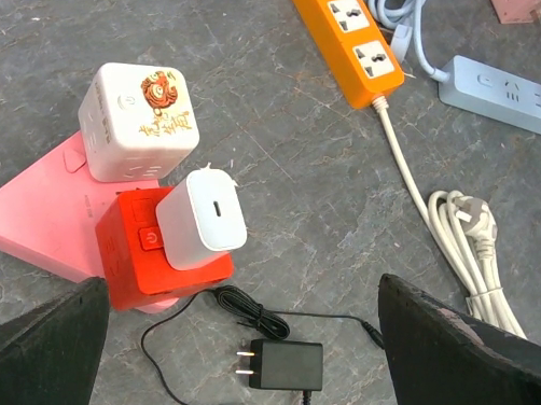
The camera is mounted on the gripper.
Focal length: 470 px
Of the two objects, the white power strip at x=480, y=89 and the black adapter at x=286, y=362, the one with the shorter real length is the black adapter.
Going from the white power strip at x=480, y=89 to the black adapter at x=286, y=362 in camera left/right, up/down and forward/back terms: 207 mm left, 235 mm down and 137 mm back.
